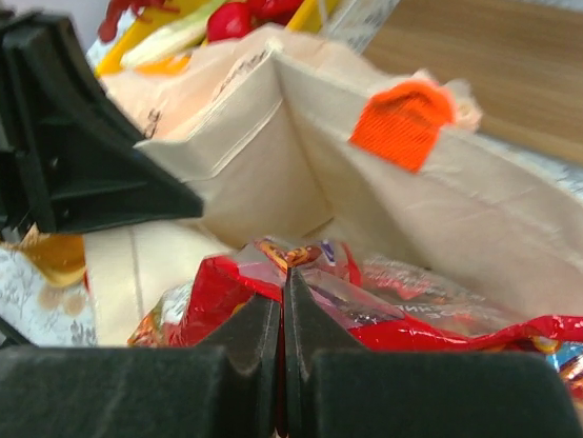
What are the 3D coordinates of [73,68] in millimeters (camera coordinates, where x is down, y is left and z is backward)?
(-74, 108, -202)

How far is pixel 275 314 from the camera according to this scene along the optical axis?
101 mm

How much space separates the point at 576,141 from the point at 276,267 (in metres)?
0.394

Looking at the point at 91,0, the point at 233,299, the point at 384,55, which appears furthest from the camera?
the point at 91,0

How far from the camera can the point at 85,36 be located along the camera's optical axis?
715 millimetres

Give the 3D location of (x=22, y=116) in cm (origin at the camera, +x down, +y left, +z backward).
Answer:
(-4.5, 11.9, -18.1)

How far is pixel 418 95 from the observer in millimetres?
194

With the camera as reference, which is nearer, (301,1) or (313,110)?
(313,110)

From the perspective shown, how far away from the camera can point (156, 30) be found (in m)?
0.573

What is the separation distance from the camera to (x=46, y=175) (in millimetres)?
198

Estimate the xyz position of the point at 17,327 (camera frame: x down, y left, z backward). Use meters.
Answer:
(0.132, 0.333, -0.491)

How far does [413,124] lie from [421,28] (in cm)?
37.8

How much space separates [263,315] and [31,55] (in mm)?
153

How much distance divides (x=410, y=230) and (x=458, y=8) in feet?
1.312

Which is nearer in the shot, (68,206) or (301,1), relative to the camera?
(68,206)

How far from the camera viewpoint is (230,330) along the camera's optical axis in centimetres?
9.0

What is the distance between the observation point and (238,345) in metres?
0.081

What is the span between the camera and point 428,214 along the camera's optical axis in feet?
0.749

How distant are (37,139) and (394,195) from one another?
184 mm

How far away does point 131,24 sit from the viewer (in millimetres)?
580

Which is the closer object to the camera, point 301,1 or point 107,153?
point 107,153

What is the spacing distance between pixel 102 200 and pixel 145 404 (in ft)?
0.703

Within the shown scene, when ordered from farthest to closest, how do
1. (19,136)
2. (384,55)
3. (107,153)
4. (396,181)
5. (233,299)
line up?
1. (384,55)
2. (396,181)
3. (107,153)
4. (19,136)
5. (233,299)
